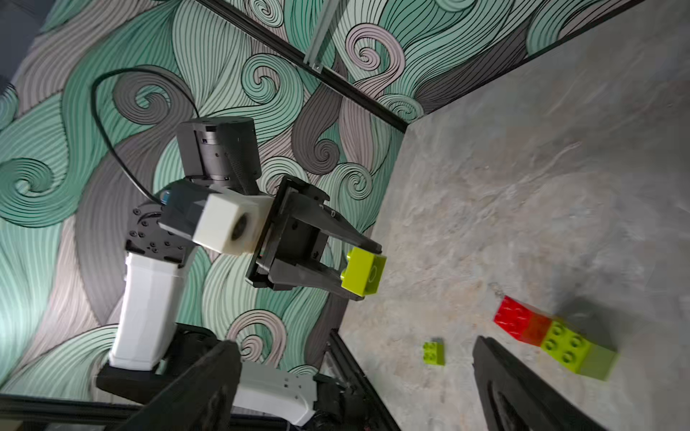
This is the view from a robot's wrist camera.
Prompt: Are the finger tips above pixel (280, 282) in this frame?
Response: no

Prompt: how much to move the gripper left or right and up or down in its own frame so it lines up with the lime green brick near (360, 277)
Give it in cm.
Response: right 0.6; down 4.5

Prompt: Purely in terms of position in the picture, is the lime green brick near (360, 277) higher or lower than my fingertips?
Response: higher

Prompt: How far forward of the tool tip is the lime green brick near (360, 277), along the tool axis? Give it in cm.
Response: 9.4

